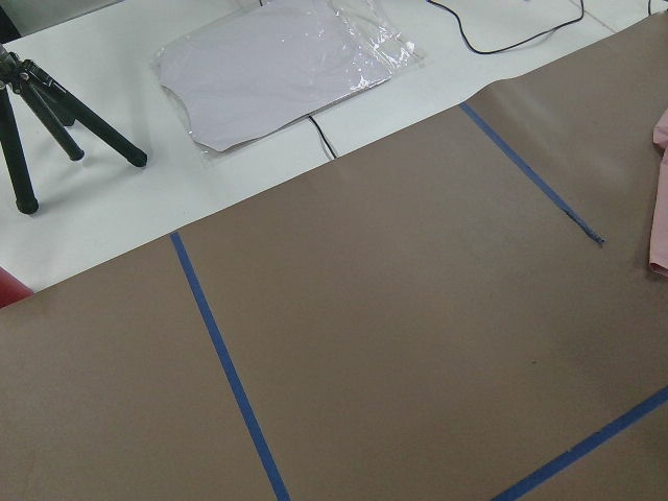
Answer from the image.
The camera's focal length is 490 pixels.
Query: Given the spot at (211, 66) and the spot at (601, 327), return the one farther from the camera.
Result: the spot at (211, 66)
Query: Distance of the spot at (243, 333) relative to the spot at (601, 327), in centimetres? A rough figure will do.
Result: about 35 centimetres
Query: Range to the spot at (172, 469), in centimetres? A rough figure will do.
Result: about 43 centimetres
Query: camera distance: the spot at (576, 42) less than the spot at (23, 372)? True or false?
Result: false
